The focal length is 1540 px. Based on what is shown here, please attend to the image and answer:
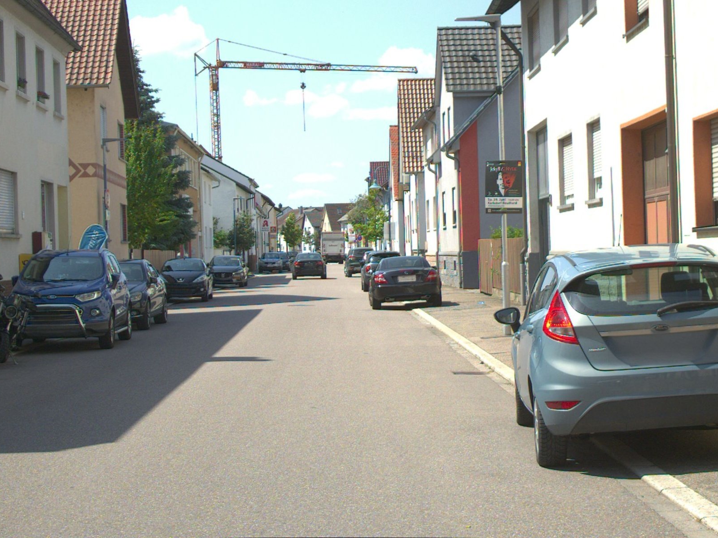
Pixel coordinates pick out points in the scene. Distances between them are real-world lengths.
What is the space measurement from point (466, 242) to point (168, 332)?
1075 inches

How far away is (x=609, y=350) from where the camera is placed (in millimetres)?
10012

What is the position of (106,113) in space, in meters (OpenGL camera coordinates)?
(-7.42, 4.54, -45.02)

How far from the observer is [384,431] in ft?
42.2

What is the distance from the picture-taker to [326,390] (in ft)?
54.3

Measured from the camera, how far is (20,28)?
107 ft

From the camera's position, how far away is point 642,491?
9648 millimetres

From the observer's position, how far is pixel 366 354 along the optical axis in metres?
22.5

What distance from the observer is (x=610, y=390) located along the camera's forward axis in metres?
9.98

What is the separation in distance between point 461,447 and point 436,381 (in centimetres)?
604

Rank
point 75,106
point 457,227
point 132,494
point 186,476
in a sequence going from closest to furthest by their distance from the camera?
point 132,494
point 186,476
point 75,106
point 457,227

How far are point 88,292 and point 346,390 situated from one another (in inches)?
349

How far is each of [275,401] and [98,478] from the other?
5.29 metres

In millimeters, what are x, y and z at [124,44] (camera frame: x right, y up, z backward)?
(-7081, 6749, -46366)

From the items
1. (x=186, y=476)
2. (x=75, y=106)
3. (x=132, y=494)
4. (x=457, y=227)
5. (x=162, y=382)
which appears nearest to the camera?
(x=132, y=494)

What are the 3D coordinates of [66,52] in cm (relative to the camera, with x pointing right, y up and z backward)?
(-729, 537, -3823)

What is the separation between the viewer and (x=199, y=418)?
13.8 m

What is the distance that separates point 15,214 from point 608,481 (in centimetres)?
2318

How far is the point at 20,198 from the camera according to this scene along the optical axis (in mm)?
32634

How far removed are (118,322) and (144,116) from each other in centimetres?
3106

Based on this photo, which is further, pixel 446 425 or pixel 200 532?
pixel 446 425

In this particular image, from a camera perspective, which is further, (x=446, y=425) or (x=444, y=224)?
(x=444, y=224)

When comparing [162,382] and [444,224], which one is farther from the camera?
[444,224]
